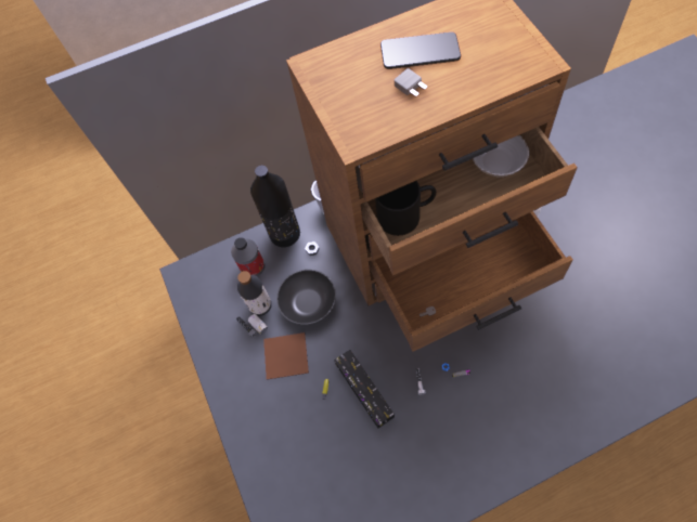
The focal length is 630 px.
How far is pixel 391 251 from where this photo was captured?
1.147 metres

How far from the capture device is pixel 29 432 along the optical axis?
7.808ft

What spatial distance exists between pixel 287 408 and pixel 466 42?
0.935 metres

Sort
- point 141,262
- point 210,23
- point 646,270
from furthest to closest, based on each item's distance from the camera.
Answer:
point 141,262 > point 646,270 > point 210,23

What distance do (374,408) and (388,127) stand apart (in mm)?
702

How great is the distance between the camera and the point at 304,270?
1.661m

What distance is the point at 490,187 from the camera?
4.287 ft

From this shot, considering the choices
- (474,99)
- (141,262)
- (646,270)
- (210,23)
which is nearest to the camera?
(474,99)

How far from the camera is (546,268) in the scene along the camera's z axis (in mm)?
1374

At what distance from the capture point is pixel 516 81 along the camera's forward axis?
3.649ft

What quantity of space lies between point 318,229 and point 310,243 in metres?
0.058

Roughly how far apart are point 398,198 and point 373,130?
0.246 meters

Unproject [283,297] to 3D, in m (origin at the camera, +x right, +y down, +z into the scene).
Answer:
(-0.170, 0.095, 1.651)

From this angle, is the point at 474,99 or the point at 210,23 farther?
the point at 210,23

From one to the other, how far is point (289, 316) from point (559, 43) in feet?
4.607

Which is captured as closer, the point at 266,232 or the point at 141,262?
the point at 266,232

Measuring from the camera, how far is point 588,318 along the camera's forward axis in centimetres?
157.1

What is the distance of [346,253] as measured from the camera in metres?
1.609

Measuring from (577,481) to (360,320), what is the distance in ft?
3.541

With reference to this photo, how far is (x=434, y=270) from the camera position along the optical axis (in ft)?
4.954

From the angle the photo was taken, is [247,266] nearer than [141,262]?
Yes

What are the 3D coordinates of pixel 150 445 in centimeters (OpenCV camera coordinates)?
(-71.8, 66.9, 231.7)

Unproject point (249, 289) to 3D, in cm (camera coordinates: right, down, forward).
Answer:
(-23.8, 6.9, 152.9)
